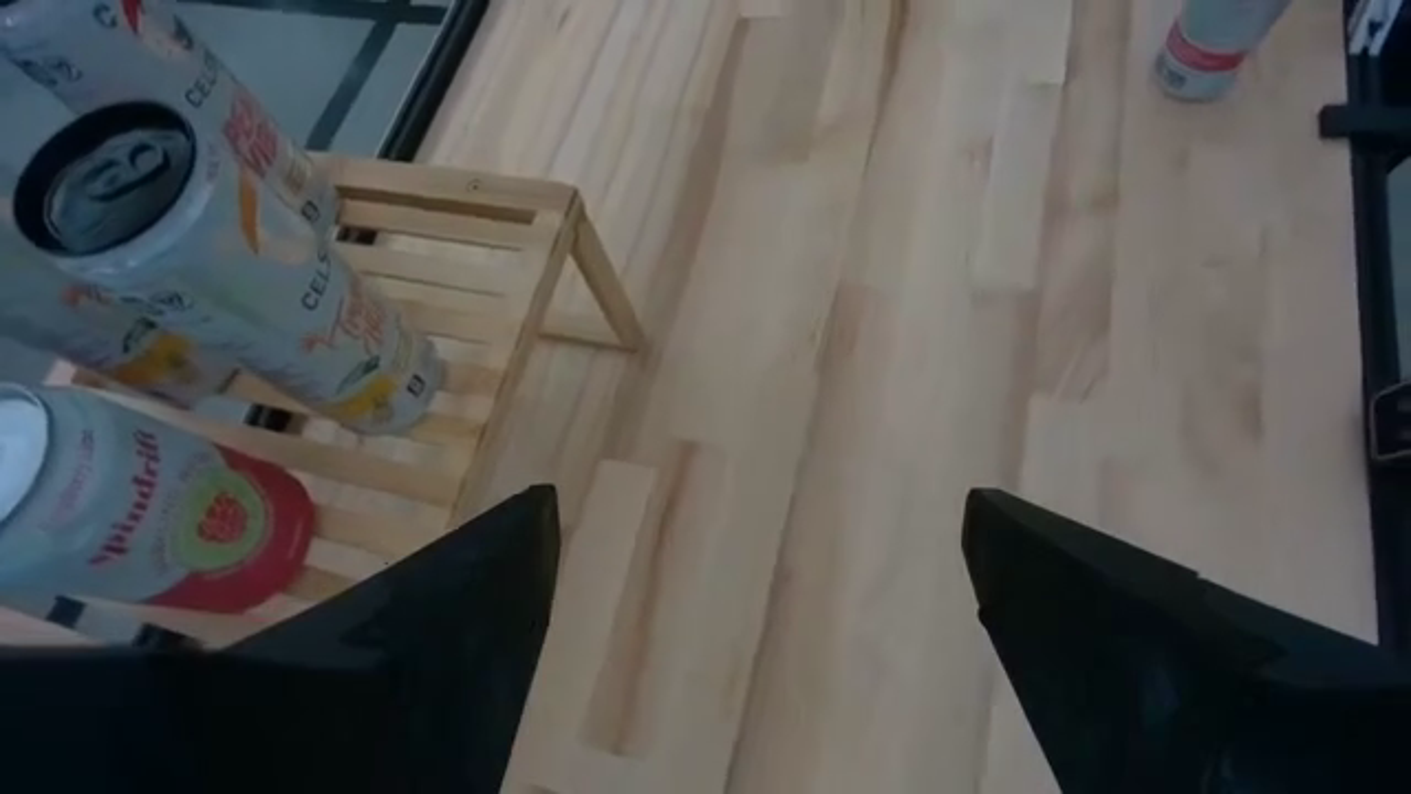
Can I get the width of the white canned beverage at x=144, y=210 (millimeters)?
Roughly 52 mm.
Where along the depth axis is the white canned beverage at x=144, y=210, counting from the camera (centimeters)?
Roughly 19.9 cm.
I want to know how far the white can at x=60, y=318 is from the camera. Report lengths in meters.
Roughly 0.280 m.
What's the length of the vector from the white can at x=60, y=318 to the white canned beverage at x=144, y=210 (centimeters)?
Roughly 12.8 cm.
